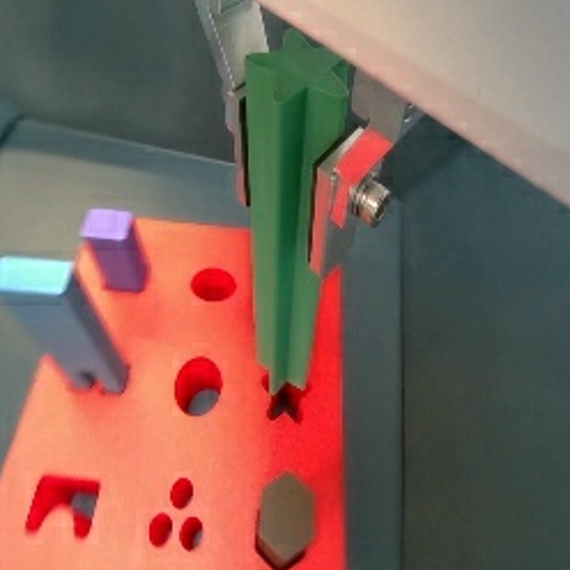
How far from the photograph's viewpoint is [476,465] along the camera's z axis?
0.254 metres

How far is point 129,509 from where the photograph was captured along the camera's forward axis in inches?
9.01

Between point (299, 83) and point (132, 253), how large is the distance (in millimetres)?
200

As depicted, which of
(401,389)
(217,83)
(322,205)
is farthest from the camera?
(217,83)

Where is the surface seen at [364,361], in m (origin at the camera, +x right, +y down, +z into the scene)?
(0.074, 0.054, 0.338)

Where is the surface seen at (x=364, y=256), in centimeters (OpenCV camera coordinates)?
(8.6, -2.3, 39.1)

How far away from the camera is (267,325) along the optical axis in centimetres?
19.1

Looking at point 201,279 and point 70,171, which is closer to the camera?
point 201,279

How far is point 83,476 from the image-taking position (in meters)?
0.235

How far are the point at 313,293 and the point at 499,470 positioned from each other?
17.3cm

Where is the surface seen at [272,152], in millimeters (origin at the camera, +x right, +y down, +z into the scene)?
(-5, -36, 129)

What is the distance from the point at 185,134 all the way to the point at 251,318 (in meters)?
0.231

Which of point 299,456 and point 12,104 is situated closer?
point 299,456

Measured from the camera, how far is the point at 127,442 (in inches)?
9.70

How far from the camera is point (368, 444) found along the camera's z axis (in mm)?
306

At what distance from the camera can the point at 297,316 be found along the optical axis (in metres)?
0.190

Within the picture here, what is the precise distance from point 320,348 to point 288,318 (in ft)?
0.335

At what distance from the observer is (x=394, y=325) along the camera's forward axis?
1.171ft

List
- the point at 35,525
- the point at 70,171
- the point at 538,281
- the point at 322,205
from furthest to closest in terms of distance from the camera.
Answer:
the point at 70,171, the point at 538,281, the point at 35,525, the point at 322,205

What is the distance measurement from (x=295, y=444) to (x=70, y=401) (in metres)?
0.166

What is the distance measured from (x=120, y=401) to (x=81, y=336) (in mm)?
67

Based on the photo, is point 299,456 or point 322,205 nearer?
point 322,205

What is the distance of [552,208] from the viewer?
0.286 meters
